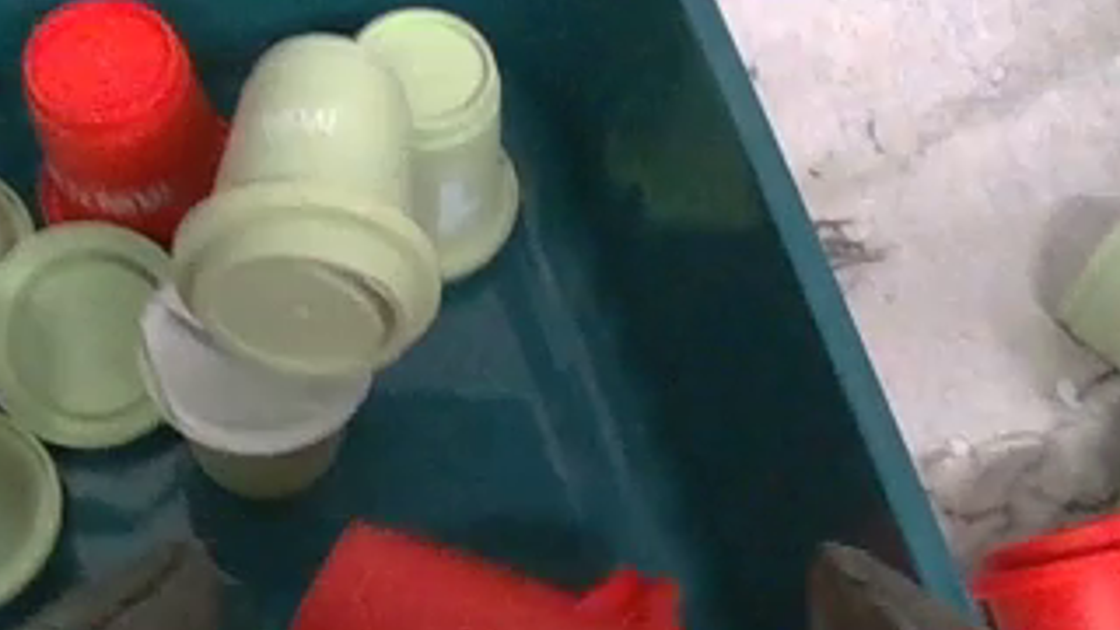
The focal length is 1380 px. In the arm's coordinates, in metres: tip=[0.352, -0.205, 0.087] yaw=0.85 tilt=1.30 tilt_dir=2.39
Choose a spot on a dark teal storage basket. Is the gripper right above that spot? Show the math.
Dark teal storage basket: pixel (645, 393)
Where the gripper would land: (453, 610)
Gap right in the image: about 0.037 m
Gap up in the image: about 0.055 m
Image right, in the arm's axes = (cos(yaw), sin(yaw)) = (cos(0.85), sin(0.85)) = (0.660, 0.751)
Image up, in the arm's axes = (-sin(yaw), cos(yaw)) = (-0.751, 0.660)
Move = gap right * image right + gap up * image up = 0.037 * (0.660, 0.751) + 0.055 * (-0.751, 0.660) = (-0.017, 0.064) m
New position = tip + move = (0.352, -0.205) + (-0.017, 0.064) = (0.335, -0.141) m
Length of the move = sqrt((-0.017)^2 + 0.064^2) = 0.066 m
Lined up (within 0.02 m)? 0.066 >= 0.02, so no
